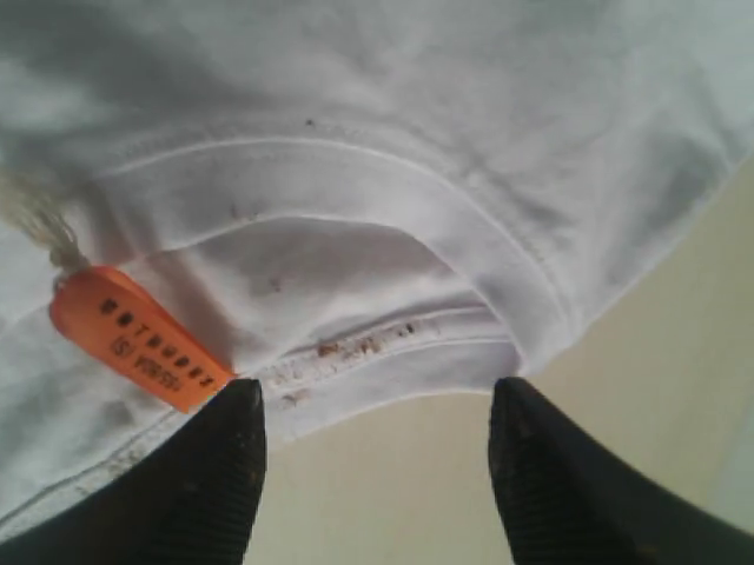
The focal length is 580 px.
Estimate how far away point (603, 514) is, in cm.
7.1
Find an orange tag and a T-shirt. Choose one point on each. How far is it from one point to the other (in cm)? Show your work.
Orange tag: pixel (100, 308), depth ~ 10.3 cm
T-shirt: pixel (389, 200), depth ~ 13.8 cm
Gap across the image ~ 5.6 cm
Depth gap = 13.8 - 10.3 = 3.5 cm
Distance = sqrt(gap across the image**2 + depth gap**2) = sqrt(5.6**2 + 3.5**2) = 6.6 cm
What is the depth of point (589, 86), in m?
0.149
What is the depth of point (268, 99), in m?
0.119
